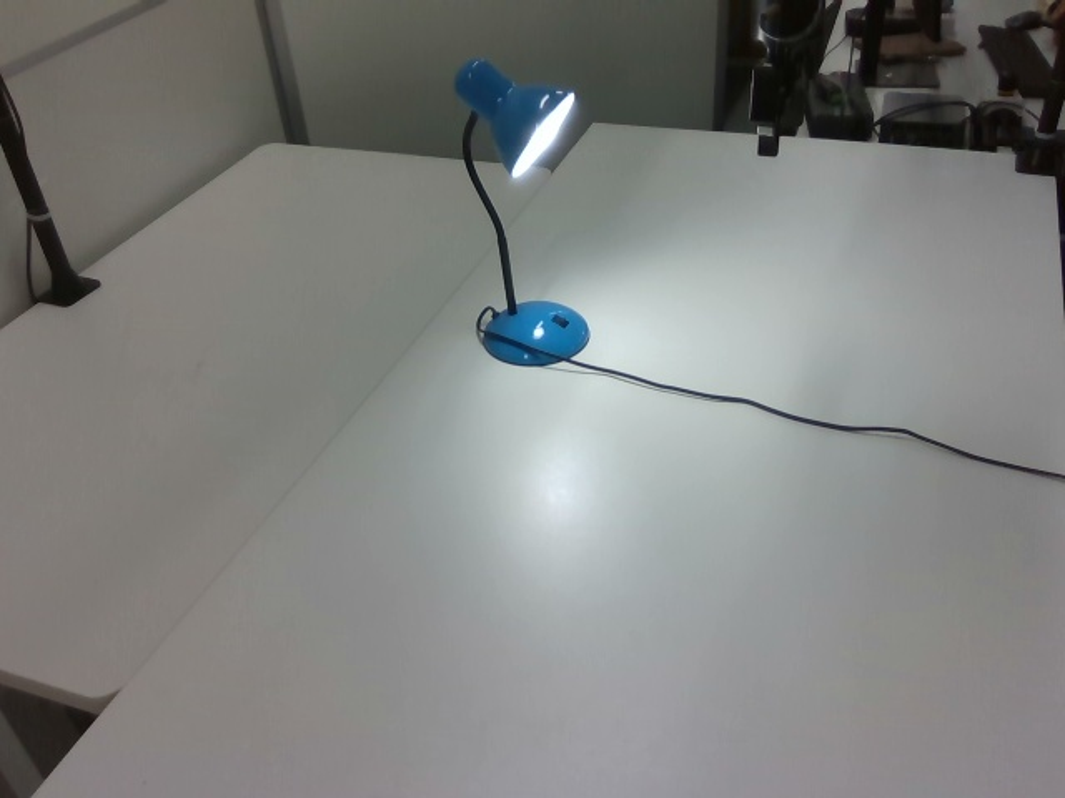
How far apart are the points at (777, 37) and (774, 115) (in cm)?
7.7
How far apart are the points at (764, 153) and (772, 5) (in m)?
0.15
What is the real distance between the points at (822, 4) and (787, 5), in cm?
4.2
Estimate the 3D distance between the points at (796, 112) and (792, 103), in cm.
1.0
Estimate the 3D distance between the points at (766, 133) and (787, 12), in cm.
12.3
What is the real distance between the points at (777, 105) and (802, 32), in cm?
7.5
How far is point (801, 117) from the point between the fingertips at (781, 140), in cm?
4.6
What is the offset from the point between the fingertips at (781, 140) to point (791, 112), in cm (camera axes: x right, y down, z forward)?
1.7, -3.8, 2.2
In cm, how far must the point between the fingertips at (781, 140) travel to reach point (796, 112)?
4.7
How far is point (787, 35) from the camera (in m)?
1.03
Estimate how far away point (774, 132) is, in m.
1.08
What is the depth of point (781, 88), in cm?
107.5
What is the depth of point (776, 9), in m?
1.03
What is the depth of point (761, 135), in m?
1.08
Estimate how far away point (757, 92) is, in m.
1.04
